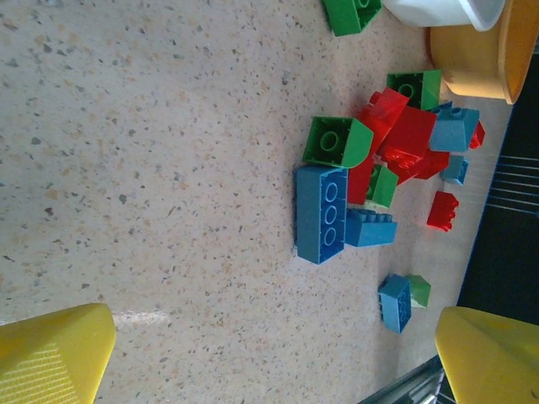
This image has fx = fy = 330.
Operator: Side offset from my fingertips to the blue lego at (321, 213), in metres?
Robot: Right by 0.031m.
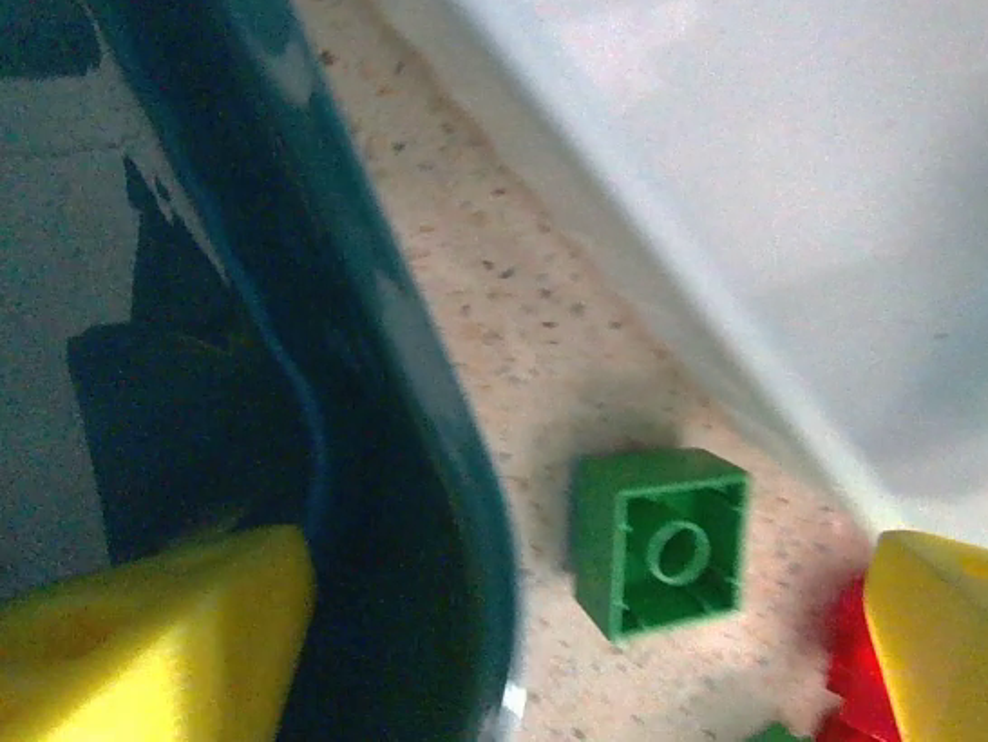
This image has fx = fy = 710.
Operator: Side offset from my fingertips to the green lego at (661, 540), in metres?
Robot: Right by 0.015m.
